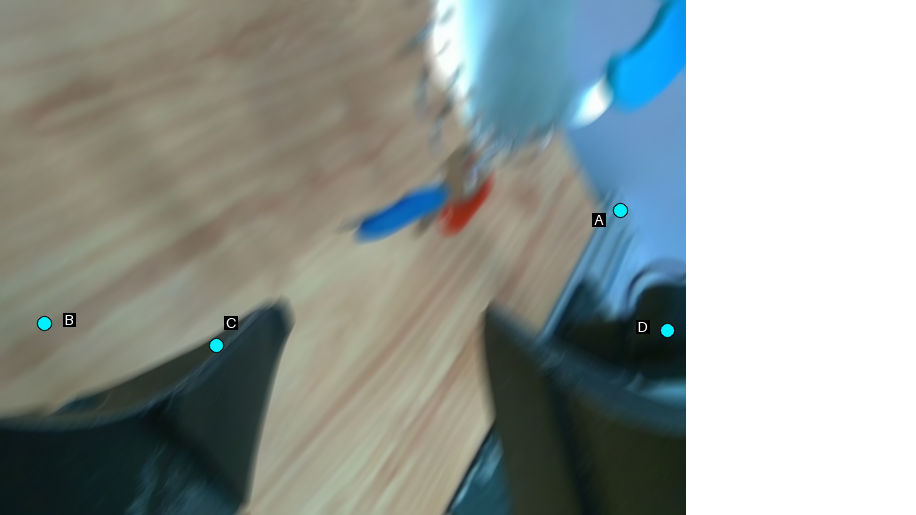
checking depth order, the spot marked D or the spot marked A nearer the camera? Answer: The spot marked D
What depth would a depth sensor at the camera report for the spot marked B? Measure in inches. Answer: 9 inches
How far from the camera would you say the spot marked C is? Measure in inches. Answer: 4 inches
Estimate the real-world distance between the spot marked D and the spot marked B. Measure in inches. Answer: 18 inches
